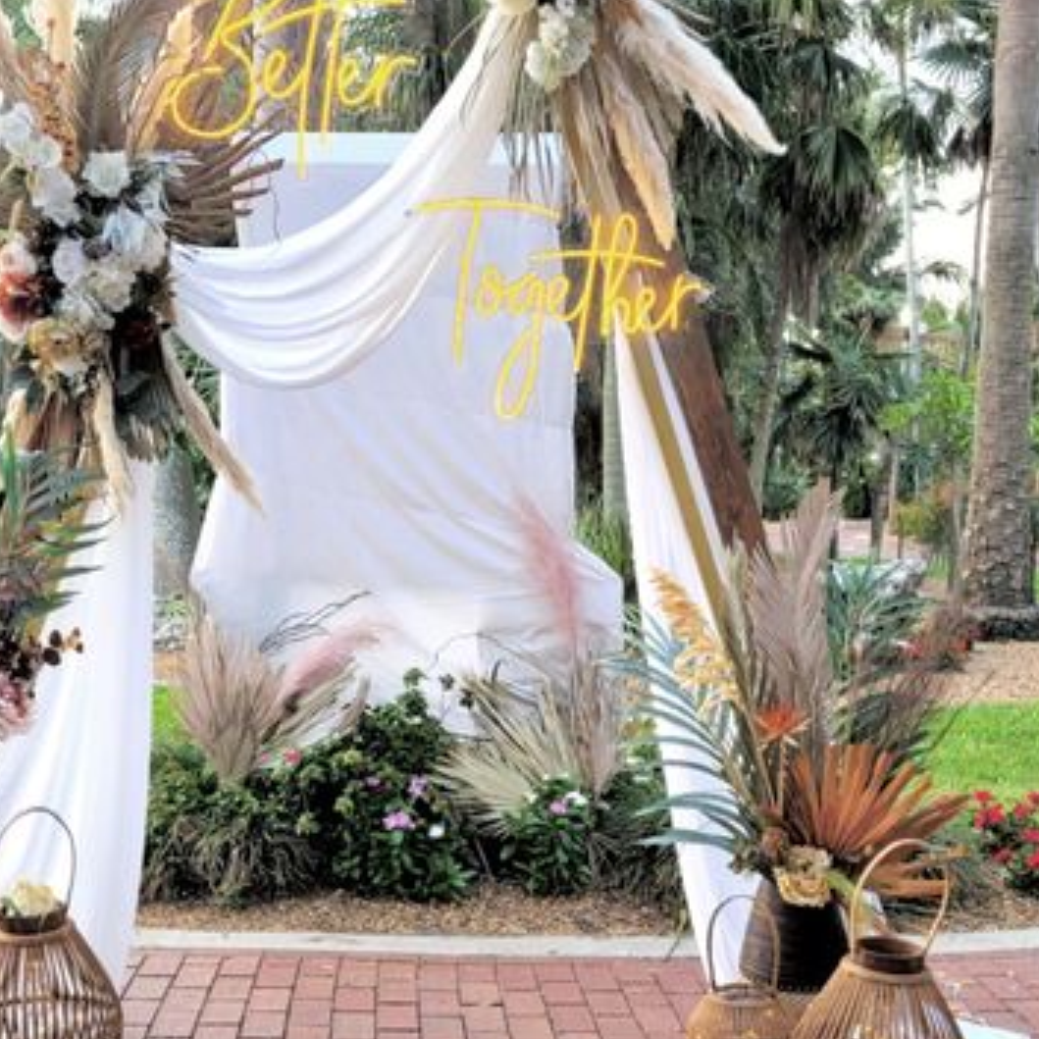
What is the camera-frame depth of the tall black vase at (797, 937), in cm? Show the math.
Edge pixels: (830, 900), (801, 996)
Real size parallel to the image plane ~ 22.2 cm
Apparent size = sqrt((830 - 801)**2 + (996 - 900)**2) = 100 px
Focal length ~ 1570 px
Distance from the camera = focal length * real size / apparent size = 1570 * 22.2 / 100 = 348.5 cm
